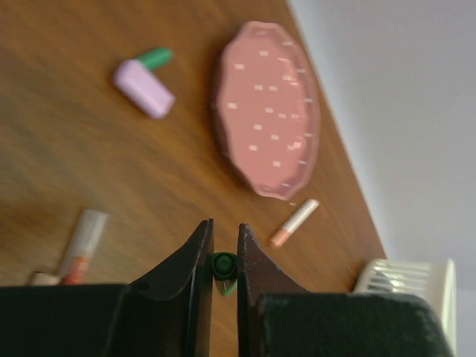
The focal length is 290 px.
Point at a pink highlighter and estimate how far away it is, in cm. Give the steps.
Position in the image: (134, 79)
Opposite edges: (142, 56), (145, 113)
Size in the image = √((145 - 142)² + (113 - 56)²) = 57 px
Actual size ≈ 4.1 cm
Depth = focal length × actual size / size in the image = 290 × 4.1 / 57 = 20.9 cm
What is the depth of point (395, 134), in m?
0.53
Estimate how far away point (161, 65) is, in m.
0.23
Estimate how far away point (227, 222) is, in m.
0.30
